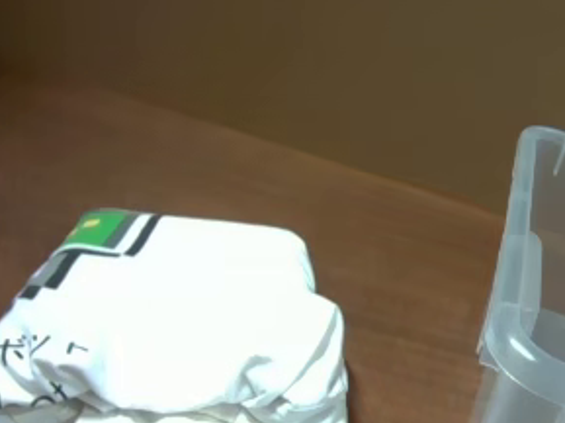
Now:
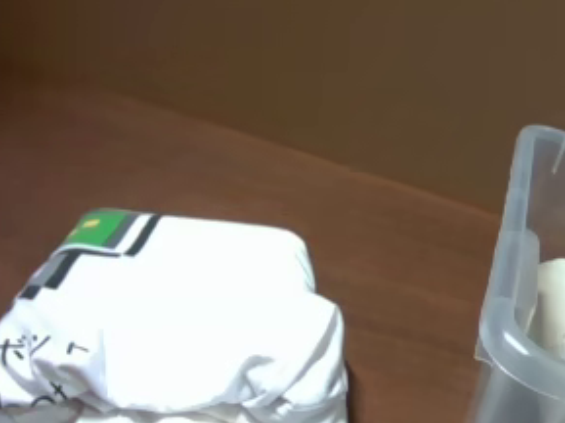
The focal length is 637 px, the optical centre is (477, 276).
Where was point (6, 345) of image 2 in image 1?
[6, 345]
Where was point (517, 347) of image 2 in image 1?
[522, 353]
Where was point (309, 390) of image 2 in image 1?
[309, 390]
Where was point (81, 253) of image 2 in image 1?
[81, 253]
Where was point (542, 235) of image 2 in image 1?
[545, 239]
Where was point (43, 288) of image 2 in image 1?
[43, 288]
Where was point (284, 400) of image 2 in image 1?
[284, 400]
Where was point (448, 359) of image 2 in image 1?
[449, 360]
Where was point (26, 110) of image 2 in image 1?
[26, 110]
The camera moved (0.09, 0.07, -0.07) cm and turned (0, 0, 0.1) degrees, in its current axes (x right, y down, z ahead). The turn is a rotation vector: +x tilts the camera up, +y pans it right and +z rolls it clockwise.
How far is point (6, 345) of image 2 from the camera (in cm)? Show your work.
Same point in image 1: (6, 345)
Lens distortion: too large to triangulate
Estimated depth ≈ 26.6 cm
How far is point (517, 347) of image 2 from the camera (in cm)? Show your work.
Same point in image 1: (522, 353)
Lens distortion: small
Without the rotation = (522, 353) rotated by (0, 0, -0.1) degrees = (522, 353)
Parallax in y = 353 - 347 = 6 px, too small to triangulate
Estimated depth ≈ 20.3 cm
